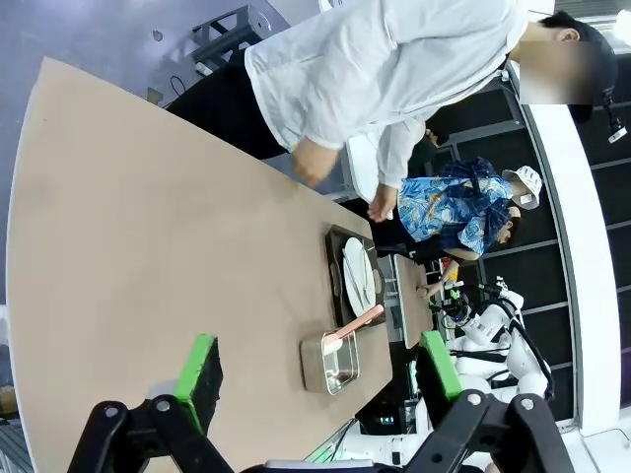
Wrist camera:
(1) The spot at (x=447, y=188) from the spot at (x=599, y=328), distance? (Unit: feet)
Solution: 10.6 feet.
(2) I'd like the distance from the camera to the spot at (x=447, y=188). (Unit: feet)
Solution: 6.3 feet.
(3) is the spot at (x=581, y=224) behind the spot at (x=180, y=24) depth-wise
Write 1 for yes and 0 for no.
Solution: 1
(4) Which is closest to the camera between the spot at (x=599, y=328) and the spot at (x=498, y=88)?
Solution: The spot at (x=599, y=328).
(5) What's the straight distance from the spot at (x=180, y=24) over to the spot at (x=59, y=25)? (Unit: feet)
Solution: 2.8 feet.
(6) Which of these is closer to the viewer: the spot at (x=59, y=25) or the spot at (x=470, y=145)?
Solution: The spot at (x=59, y=25).
